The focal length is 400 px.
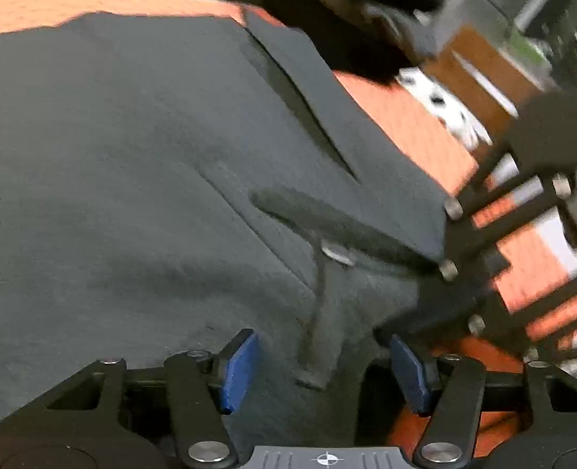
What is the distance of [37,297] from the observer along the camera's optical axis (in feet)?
0.45

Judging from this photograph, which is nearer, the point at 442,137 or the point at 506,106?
the point at 442,137

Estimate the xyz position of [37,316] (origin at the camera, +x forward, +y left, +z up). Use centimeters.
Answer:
(13.2, 10.0, -3.1)

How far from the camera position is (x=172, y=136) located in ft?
0.77

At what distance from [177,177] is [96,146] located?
5.1 cm

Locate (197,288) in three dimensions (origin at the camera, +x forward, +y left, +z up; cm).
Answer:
(18.1, 4.3, -2.5)

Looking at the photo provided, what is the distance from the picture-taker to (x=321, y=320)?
201 millimetres

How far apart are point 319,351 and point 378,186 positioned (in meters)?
0.14

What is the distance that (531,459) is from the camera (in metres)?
0.04

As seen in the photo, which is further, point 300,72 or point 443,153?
point 443,153

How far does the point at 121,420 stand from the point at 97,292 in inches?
3.89

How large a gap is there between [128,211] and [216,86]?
13.9 centimetres

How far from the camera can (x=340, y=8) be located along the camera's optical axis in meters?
0.42

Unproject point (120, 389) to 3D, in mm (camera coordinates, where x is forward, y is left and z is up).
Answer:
(81, 40, -35)

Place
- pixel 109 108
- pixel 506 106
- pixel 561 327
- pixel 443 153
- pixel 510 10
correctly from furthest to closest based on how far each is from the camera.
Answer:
pixel 510 10
pixel 506 106
pixel 443 153
pixel 109 108
pixel 561 327

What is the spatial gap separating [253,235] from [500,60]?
1.11 m

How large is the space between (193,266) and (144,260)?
0.03 m

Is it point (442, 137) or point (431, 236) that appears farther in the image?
point (442, 137)

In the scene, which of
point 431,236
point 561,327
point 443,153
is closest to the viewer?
point 561,327

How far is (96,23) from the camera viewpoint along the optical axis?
0.26 meters

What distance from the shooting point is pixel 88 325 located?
0.470 ft

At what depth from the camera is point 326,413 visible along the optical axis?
0.17 metres

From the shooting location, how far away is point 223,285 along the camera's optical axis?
0.619 feet
